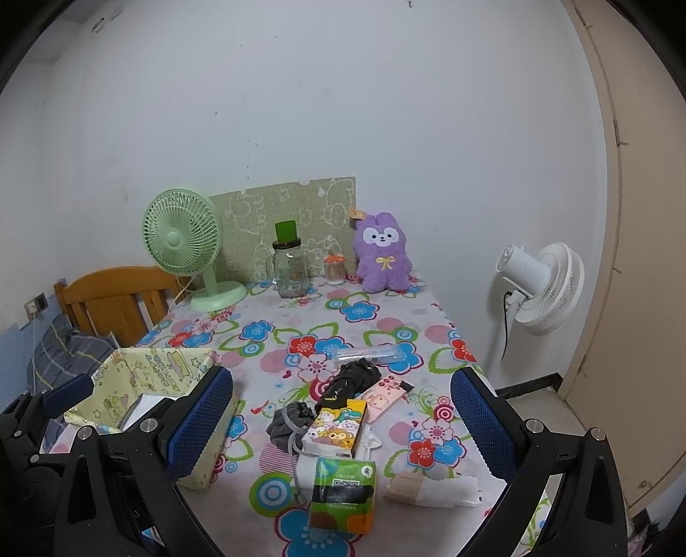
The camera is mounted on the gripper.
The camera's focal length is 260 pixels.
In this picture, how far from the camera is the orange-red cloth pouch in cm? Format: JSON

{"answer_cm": null}

What is the distance between the camera and the surface at (353, 360) in cm? Format: JSON

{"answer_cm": 40.5}

What's the depth of the green tissue pack in this frame in cm? Format: JSON

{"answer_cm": 18.3}

Point to the open yellow fabric box. Format: JSON

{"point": [140, 385]}

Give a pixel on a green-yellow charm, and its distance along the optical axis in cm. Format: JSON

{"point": null, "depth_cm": null}

Point to a white floor fan. Format: JSON

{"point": [540, 290]}

